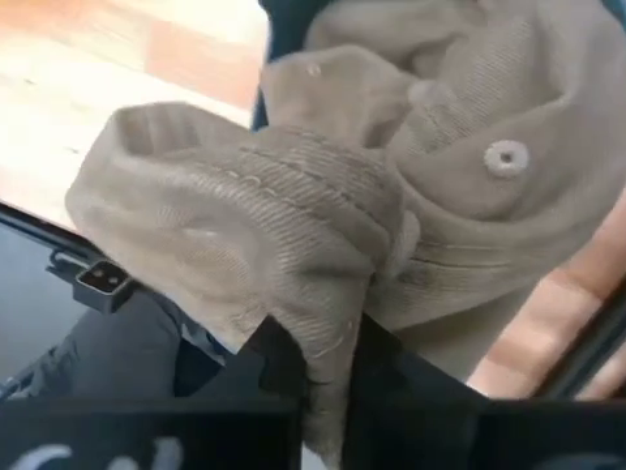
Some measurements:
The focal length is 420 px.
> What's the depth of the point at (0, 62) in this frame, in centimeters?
38.7 cm, roughly.
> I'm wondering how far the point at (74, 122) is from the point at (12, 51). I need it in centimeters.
Somewhere around 8.6 cm.
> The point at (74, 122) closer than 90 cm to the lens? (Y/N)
Y
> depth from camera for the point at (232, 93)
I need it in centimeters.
Depth: 36.0 cm.
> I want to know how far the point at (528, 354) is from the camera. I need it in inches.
About 16.5 in from the camera.
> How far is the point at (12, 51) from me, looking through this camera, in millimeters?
Approximately 381 mm.
